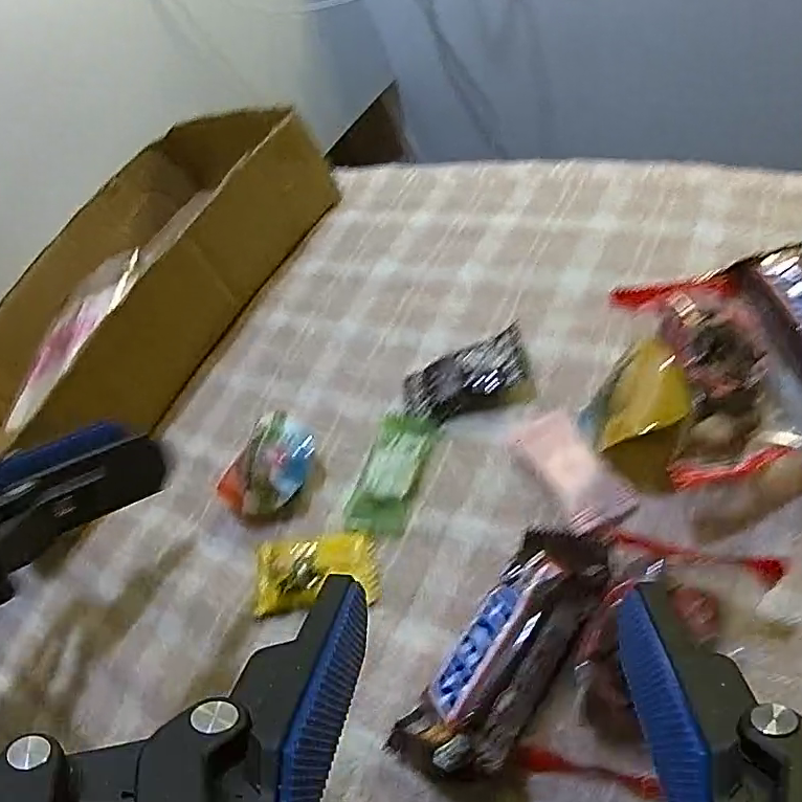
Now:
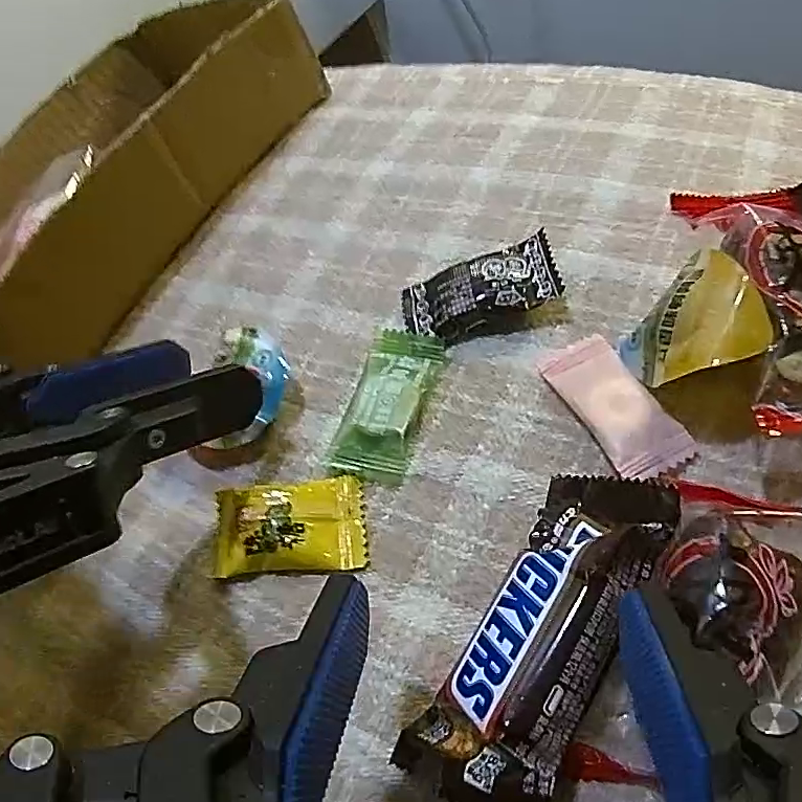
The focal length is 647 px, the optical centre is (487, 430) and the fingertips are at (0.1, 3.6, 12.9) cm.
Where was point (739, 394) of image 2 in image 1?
[664, 455]
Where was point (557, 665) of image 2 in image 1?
[509, 673]
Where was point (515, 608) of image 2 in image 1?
[482, 631]
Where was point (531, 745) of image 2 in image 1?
[485, 735]
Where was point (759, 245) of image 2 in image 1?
[680, 329]
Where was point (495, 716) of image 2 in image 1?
[460, 711]
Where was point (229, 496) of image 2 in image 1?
[265, 550]
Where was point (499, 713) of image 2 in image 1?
[463, 709]
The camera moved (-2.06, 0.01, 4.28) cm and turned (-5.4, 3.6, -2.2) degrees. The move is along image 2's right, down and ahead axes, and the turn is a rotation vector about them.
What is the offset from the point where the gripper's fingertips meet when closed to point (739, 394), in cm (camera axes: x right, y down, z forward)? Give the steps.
Match in image 1: (664, 455)
Lens distortion: small
Corrected for the turn = (664, 455) rotated by (5.4, -3.6, 2.2) degrees = (621, 400)
Disparity in x = 621 − 739 = -118 px
Pixels from centre = 621 − 487 = 134 px
Depth = (focal length × move right − pixels from centre × move ahead) ÷ disparity = (647 × (-2.06) − 134 × 4.28) ÷ (-118) = (-1332.82 − 573.52) ÷ (-118) = -1906.34 ÷ (-118) = 16.2 cm
Right of the camera ≈ 6.7 cm
Down from the camera ≈ -0.9 cm
From the fingertips = (right, down, depth) − fingertips = (6.7, -0.9, 16.2) − (0.1, 3.6, 12.9) = (6.6, -4.5, 3.3) cm
Between the fingers? no
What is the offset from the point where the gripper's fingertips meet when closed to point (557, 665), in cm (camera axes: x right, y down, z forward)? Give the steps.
Match in image 1: (509, 673)
Lens distortion: small
Corrected for the turn = (509, 673) rotated by (5.4, -3.6, 2.2) degrees = (460, 606)
Disparity in x = 460 − 557 = -97 px
Pixels from centre = 460 − 487 = -27 px
Depth = (focal length × move right − pixels from centre × move ahead) ÷ disparity = (647 × (-2.06) − (-27) × 4.28) ÷ (-97) = (-1332.82 − (-115.56)) ÷ (-97) = -1217.26 ÷ (-97) = 12.5 cm
Right of the camera ≈ 1.4 cm
Down from the camera ≈ 4.8 cm
From the fingertips = (right, down, depth) − fingertips = (1.4, 4.8, 12.5) − (0.1, 3.6, 12.9) = (1.3, 1.2, -0.4) cm
Between the fingers? yes
